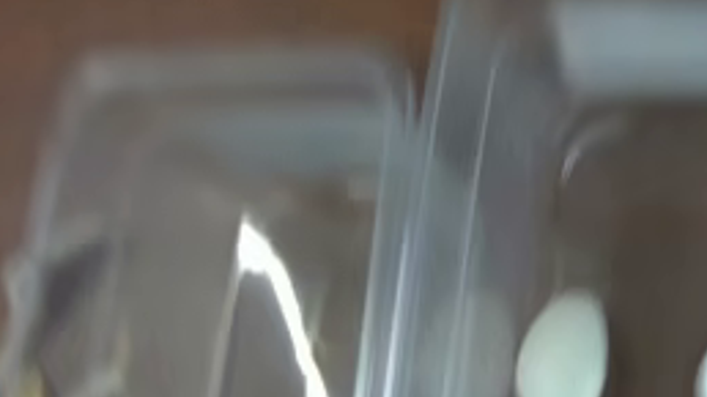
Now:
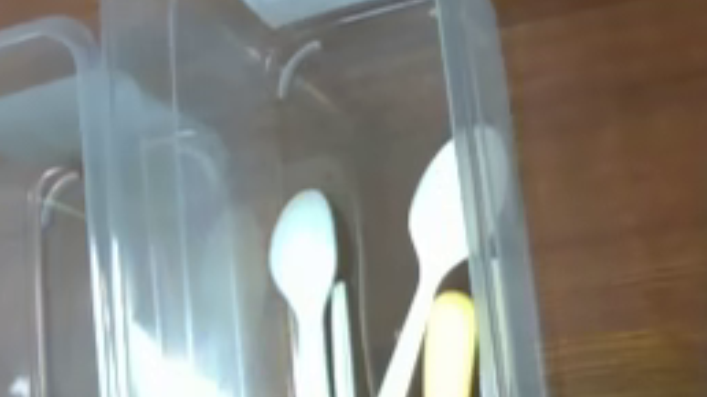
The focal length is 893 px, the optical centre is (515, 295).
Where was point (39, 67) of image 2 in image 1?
[327, 92]
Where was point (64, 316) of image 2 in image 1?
[252, 357]
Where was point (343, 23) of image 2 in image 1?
[659, 104]
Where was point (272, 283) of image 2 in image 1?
[513, 393]
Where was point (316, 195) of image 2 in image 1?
[588, 303]
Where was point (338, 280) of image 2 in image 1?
out of view
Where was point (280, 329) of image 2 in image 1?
out of view
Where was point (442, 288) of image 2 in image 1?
out of view
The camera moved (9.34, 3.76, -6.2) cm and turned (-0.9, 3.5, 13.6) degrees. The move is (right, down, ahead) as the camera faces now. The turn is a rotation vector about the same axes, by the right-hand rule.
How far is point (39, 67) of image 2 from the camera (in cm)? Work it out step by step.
Same point in image 1: (327, 92)
Lens distortion: small
Without the rotation = (327, 92) rotated by (0.9, -3.5, -13.6) degrees = (224, 131)
Disparity in x = 224 - 39 = 185 px
Pixels from centre = 224 - 515 = -291 px
Depth = (focal length * move right - pixels from centre * move ahead) / disparity = (893 * 9.34 - (-291) * (-6.2)) / 185 = (8340.62 - 1804.2) / 185 = 6536.42 / 185 = 35.3 cm
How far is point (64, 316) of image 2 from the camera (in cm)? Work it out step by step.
Same point in image 1: (252, 357)
Lens distortion: small
Without the rotation = (252, 357) rotated by (0.9, -3.5, -13.6) degrees = (213, 412)
Disparity in x = 213 - 64 = 149 px
Pixels from centre = 213 - 515 = -302 px
Depth = (focal length * move right - pixels from centre * move ahead) / disparity = (893 * 9.34 - (-302) * (-6.2)) / 149 = (8340.62 - 1872.4) / 149 = 6468.22 / 149 = 43.4 cm
